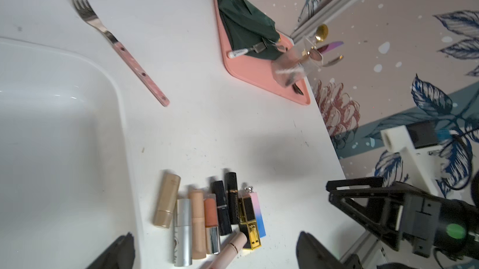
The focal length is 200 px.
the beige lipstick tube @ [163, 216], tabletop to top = 0.020 meters
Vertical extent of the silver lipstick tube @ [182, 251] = 0.022 meters
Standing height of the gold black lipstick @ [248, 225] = 0.023 meters
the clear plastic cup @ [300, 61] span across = 0.088 meters
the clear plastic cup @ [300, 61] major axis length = 0.136 meters
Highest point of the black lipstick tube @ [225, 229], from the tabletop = 0.019 meters
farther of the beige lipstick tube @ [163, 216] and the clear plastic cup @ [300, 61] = The clear plastic cup
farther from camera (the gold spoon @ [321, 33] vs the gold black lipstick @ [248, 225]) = The gold spoon
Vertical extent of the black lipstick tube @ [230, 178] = 0.020 meters
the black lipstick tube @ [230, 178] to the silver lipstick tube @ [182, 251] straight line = 0.131 meters
